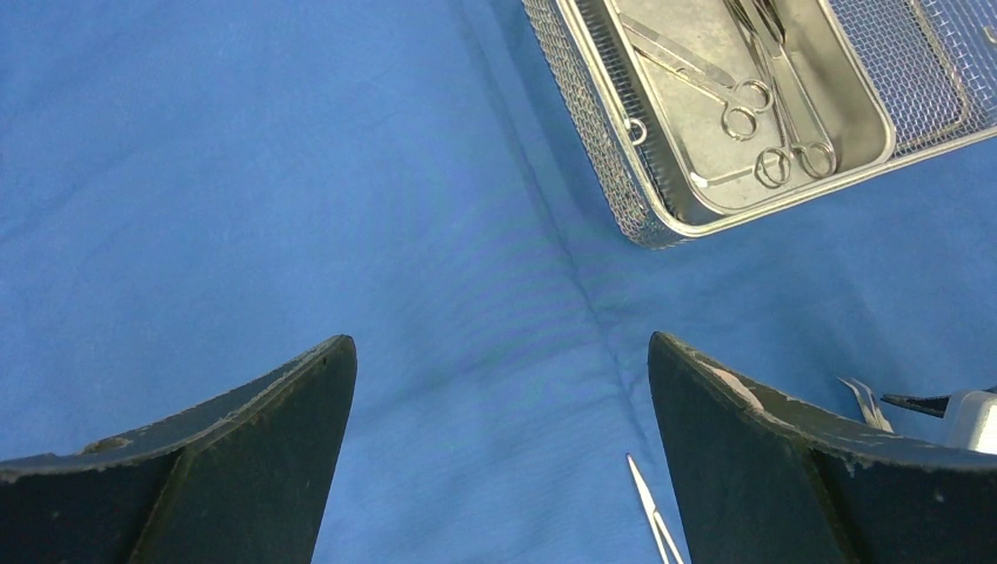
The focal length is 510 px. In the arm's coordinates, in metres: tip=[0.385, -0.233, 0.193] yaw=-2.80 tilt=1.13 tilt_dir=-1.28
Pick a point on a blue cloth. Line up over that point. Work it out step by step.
Blue cloth: pixel (295, 169)
Going straight down, the gripper lands at: (472, 381)
Gap right in the picture ≈ -0.118 m
Gap up in the picture ≈ 0.135 m
Picture right, in the arm's axes = (cos(yaw), sin(yaw)) = (cos(-2.80), sin(-2.80)) = (-0.942, -0.335)
Picture up, in the arm's axes = (-sin(yaw), cos(yaw)) = (0.335, -0.942)
Move = gap right × picture right + gap up × picture up = -0.118 × (-0.942, -0.335) + 0.135 × (0.335, -0.942) = (0.156, -0.088) m
New position = tip + move = (0.385, -0.233) + (0.156, -0.088) = (0.541, -0.321) m
Length of the move = √(0.156² + (-0.088)²) = 0.179 m
Lined up already (within 0.02 m)? 0.179 ≥ 0.02, so no
